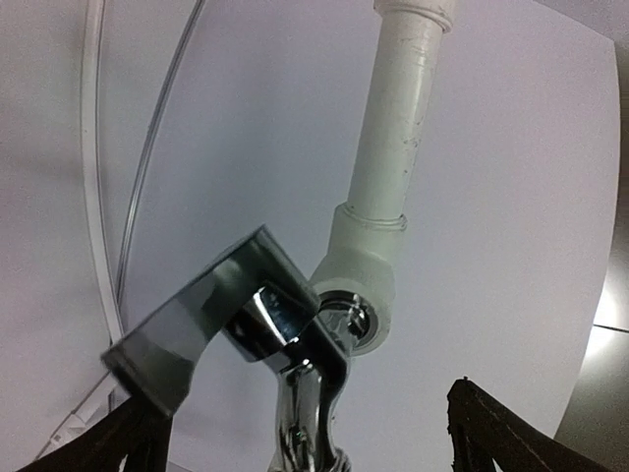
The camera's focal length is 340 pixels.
far object the point at (172, 69) vs the point at (415, 97):
the point at (172, 69)
the point at (421, 17) camera range:
106 mm
depth to the point at (87, 90):
366 mm
range to the point at (469, 165):
518 mm
distance camera to the point at (155, 76):
506 mm
the point at (99, 317) z-depth:
506 mm
line length the point at (421, 17) to the point at (87, 90):
446 mm
